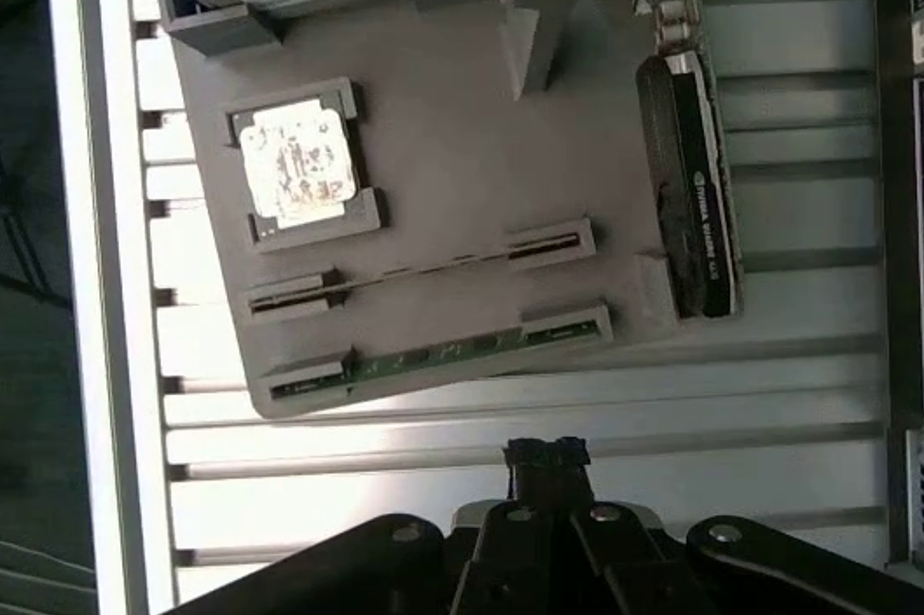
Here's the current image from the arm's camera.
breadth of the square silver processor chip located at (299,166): 44 millimeters
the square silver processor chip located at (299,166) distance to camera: 284 millimeters
